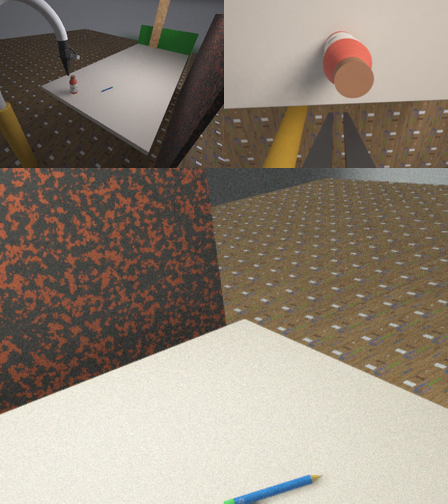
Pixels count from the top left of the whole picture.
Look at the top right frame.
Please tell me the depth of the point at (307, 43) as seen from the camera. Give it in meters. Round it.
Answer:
0.22 meters from the camera.
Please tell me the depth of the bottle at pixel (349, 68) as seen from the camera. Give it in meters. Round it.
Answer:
0.11 meters from the camera.
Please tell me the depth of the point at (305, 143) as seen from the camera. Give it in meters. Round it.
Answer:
1.14 meters from the camera.
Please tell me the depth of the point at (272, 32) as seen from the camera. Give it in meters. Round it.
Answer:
0.21 meters from the camera.
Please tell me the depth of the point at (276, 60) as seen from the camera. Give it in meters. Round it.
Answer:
0.23 meters from the camera.
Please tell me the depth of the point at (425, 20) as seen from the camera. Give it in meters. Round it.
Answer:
0.22 meters from the camera.
